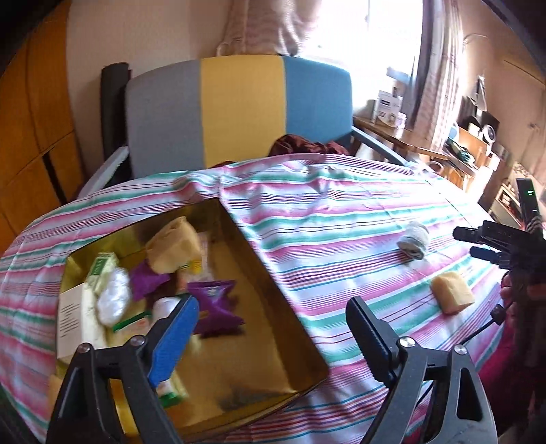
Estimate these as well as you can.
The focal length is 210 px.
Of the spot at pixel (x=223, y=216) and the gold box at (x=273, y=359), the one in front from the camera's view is the gold box at (x=273, y=359).
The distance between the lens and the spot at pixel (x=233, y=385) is 17.2cm.
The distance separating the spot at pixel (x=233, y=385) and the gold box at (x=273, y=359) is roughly 5.1cm.
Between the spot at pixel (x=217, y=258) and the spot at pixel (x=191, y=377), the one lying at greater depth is the spot at pixel (x=217, y=258).
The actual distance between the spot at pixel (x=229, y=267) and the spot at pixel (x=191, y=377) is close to 15.2cm.
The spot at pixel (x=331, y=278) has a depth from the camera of 27.0cm.
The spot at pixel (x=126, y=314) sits 21.2cm from the camera.
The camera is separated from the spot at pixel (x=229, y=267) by 27.8cm.
